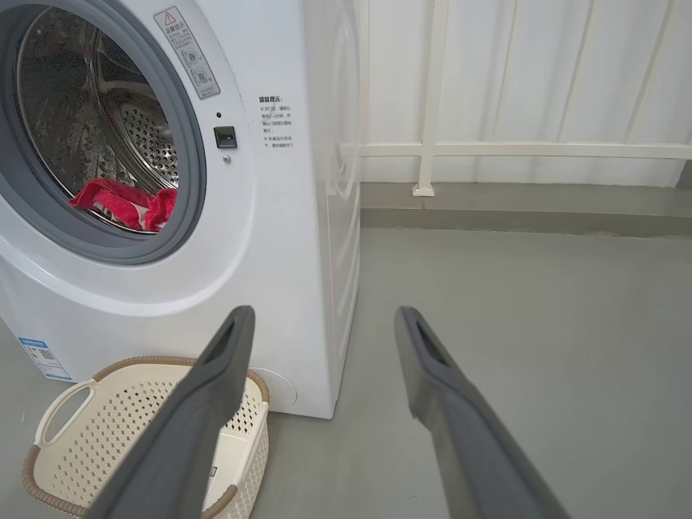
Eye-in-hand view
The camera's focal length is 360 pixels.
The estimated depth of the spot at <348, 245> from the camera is 0.669 m.
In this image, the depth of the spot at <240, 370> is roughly 0.089 m.
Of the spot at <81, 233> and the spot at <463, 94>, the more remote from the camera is the spot at <463, 94>.
